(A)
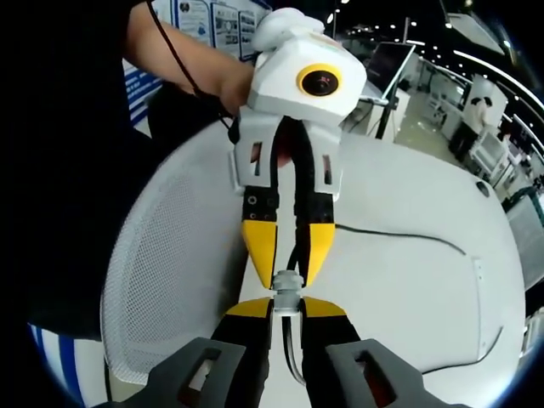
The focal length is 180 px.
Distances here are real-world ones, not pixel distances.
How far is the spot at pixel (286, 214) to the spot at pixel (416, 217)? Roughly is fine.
about 13 inches
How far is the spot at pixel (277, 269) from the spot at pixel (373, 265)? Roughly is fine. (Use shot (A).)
about 7 inches
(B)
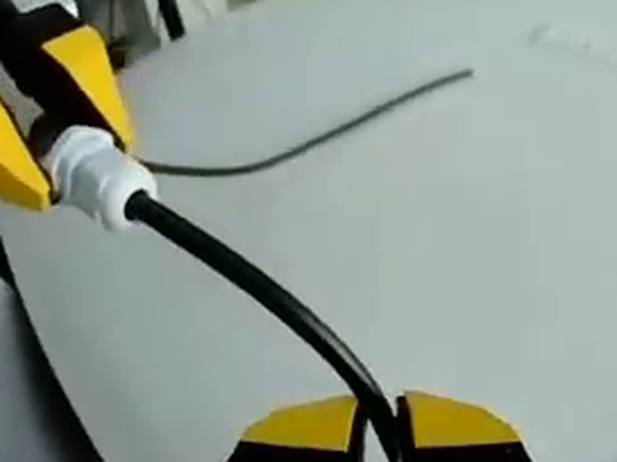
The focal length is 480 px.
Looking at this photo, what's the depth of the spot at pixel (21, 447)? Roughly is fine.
about 10 inches
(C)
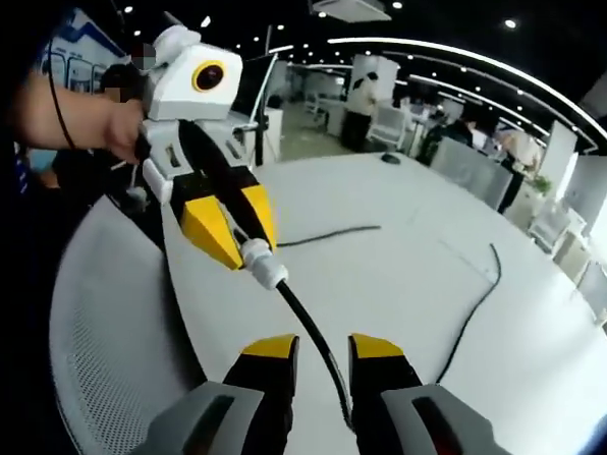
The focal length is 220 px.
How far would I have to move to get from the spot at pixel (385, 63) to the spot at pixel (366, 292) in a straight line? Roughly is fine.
about 227 inches
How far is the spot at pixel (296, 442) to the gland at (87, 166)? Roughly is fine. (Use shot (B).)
about 3 inches
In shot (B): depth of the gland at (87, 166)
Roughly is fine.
about 5 inches
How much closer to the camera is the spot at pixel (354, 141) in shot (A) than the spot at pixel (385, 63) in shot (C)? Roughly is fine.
133 inches
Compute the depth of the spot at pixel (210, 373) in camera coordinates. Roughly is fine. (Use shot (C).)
about 8 inches
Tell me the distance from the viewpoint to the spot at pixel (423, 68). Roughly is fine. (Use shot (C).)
about 145 inches
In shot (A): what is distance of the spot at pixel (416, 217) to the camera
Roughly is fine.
about 14 inches
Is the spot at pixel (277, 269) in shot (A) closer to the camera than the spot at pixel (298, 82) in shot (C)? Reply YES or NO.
YES
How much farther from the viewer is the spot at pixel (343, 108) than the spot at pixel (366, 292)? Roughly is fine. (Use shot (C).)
about 128 inches
